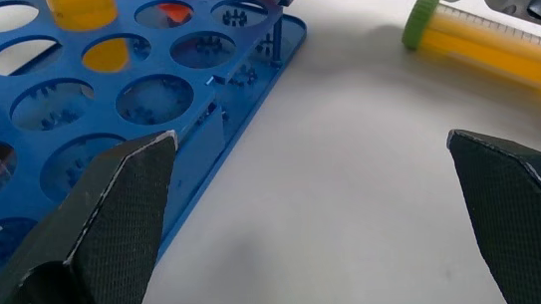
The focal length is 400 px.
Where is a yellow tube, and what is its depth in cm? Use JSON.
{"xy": [439, 31], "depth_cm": 23.5}
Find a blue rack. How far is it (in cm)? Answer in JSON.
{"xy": [198, 76], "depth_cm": 15.7}
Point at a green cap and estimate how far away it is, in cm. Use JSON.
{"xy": [426, 4], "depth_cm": 23.6}
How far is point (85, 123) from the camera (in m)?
0.14
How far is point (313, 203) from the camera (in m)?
0.17
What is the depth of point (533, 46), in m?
0.22
